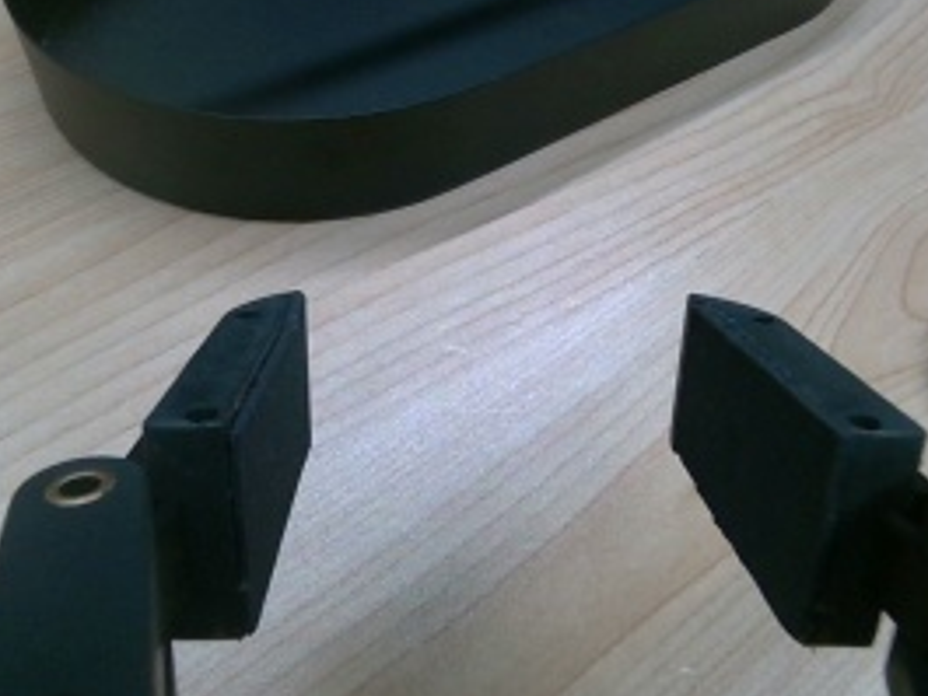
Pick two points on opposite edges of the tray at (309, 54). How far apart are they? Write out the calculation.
True size ≈ 19.3 cm
Opposite edges: (29, 54), (733, 54)
Size in pixels = 733 - 29 = 704 px
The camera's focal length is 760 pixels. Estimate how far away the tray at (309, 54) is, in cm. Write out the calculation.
Distance = focal length × true size / size in pixels = 760 × 19.3 / 704 = 20.8 cm
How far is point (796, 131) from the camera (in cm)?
21.5
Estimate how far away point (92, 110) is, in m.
0.169
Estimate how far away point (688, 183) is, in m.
0.199
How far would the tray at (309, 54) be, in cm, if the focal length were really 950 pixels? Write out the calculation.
Distance = focal length × true size / size in pixels = 950 × 19.3 / 704 = 26.0 cm
